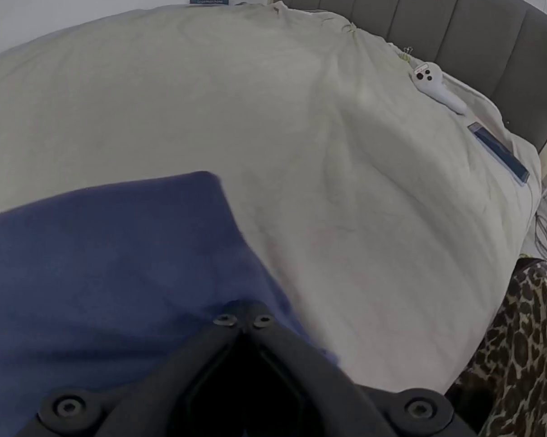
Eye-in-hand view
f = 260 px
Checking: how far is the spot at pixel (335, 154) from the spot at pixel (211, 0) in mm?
Approx. 1060 millimeters

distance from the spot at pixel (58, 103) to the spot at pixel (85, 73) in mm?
Approx. 90 millimeters

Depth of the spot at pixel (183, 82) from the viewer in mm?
Approx. 273 millimeters

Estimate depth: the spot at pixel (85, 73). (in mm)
Approx. 261 millimeters

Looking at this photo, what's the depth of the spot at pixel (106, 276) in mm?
Approx. 121 millimeters

